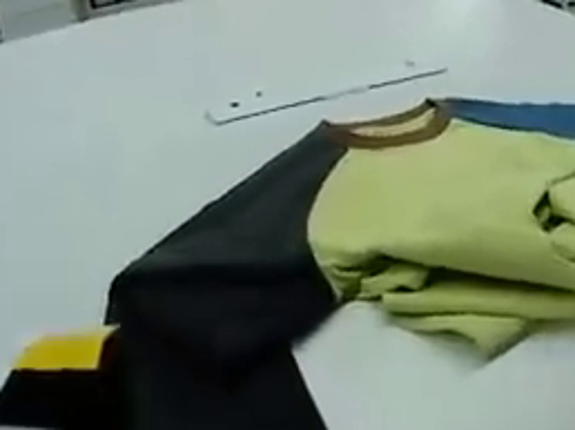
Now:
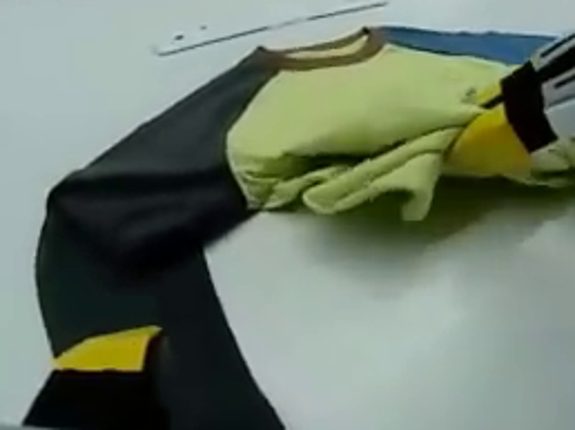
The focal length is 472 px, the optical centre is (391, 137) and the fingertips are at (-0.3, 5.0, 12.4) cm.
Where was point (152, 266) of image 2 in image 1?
[238, 368]
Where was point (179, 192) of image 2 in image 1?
[260, 286]
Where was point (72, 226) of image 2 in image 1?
[143, 321]
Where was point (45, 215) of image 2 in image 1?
[109, 304]
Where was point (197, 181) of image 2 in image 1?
[279, 274]
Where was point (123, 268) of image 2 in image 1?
[205, 369]
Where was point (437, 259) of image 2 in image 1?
[532, 358]
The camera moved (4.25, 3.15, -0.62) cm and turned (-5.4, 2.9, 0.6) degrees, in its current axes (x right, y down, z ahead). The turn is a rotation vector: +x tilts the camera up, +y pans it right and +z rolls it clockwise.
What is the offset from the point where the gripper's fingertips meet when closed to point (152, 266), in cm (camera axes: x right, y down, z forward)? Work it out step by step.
Match in image 1: (238, 368)
Lens distortion: too large to triangulate
Estimated depth: about 23.0 cm
Right of the camera: about -13.2 cm
Down from the camera: about 7.1 cm
Offset = (right, down, depth) - fingertips = (-13.2, 7.1, 23.0) - (-0.3, 5.0, 12.4) = (-12.9, 2.1, 10.6) cm
Between the fingers? no
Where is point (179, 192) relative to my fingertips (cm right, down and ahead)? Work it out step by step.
Match in image 1: (260, 286)
Lens distortion: too large to triangulate
Estimated depth: about 26.8 cm
Right of the camera: about -13.1 cm
Down from the camera: about 3.4 cm
Offset = (right, down, depth) - fingertips = (-13.1, 3.4, 26.8) - (-0.3, 5.0, 12.4) = (-12.8, -1.6, 14.4) cm
Between the fingers? no
